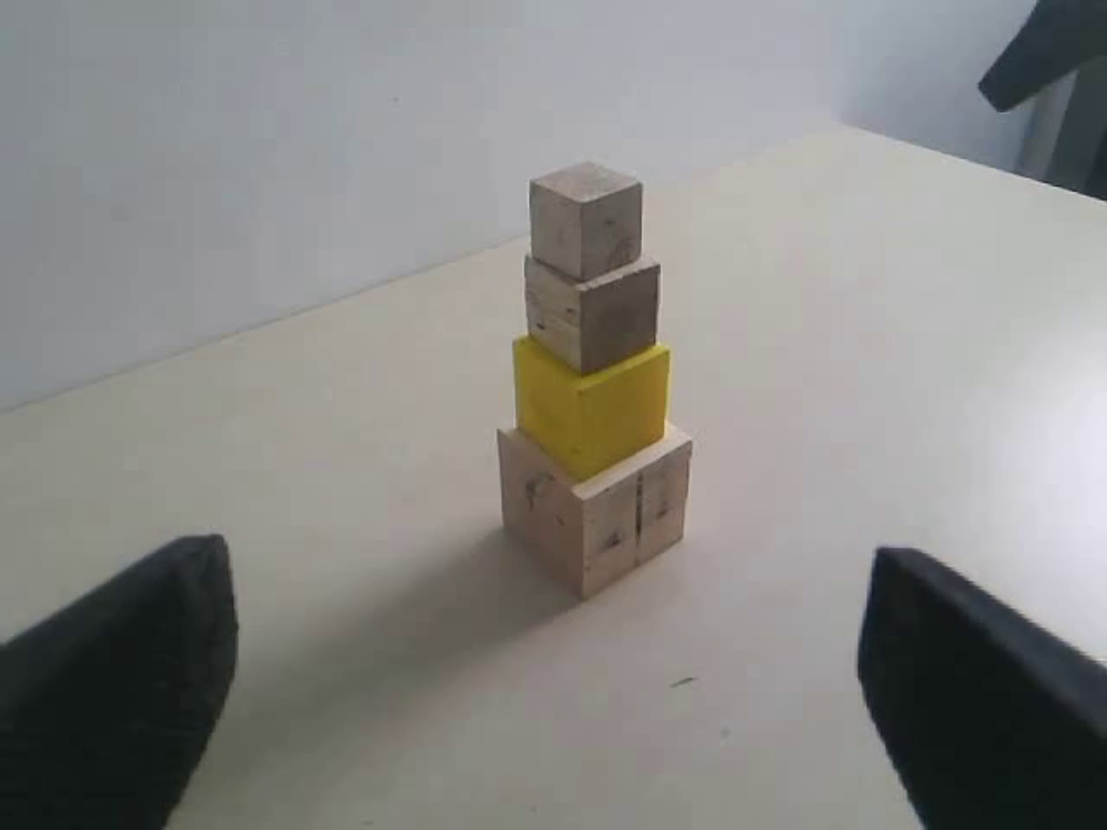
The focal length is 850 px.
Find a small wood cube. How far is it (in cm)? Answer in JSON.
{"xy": [585, 206], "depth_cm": 38.3}
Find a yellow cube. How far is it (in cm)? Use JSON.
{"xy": [594, 419], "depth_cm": 42.8}
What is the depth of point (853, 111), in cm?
110.2
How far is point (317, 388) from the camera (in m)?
0.657
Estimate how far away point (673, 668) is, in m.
0.442
